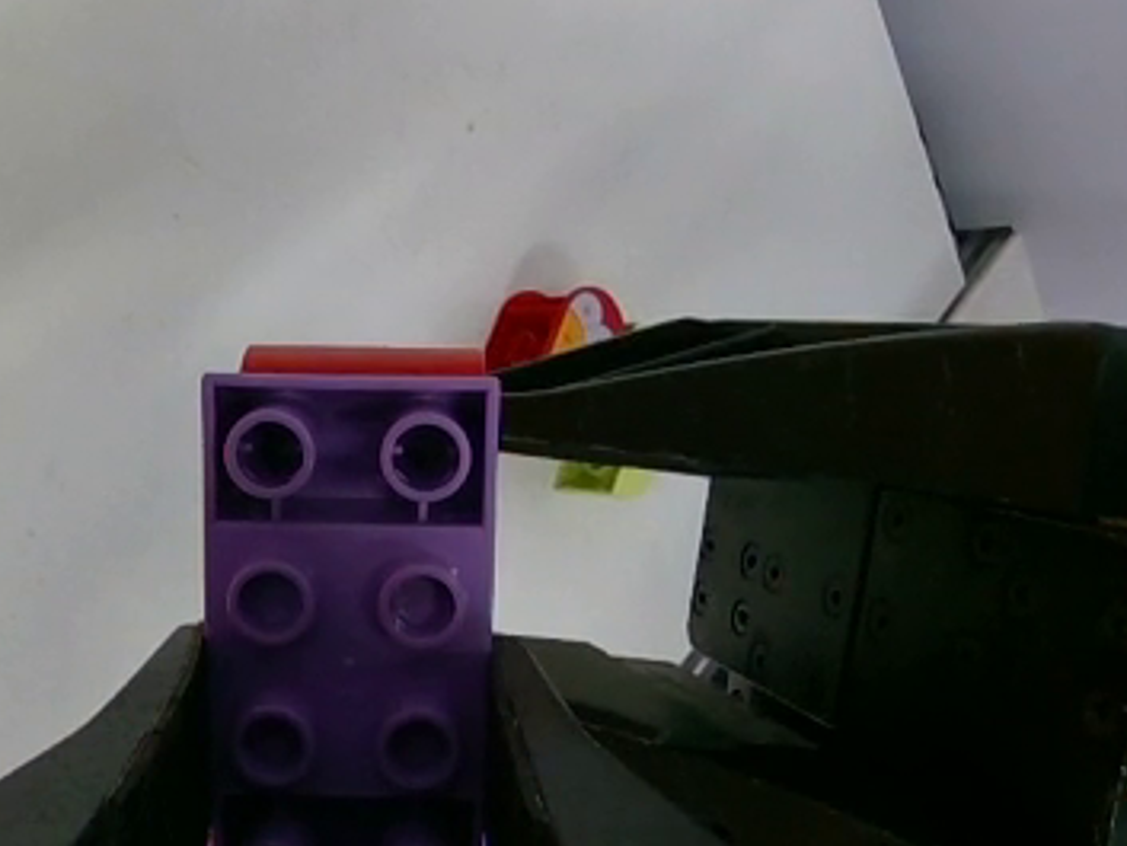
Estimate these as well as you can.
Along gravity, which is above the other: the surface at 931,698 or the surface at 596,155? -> The surface at 931,698
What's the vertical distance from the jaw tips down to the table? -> 22.5 cm
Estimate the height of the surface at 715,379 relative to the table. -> 24.1 cm
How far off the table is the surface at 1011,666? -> 27.3 cm
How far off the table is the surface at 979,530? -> 26.6 cm
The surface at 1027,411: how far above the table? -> 28.1 cm
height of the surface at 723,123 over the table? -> 0.0 cm
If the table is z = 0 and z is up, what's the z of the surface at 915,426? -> 26.7 cm
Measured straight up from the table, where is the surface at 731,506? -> 21.0 cm
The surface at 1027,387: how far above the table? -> 28.1 cm
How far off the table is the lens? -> 34.3 cm
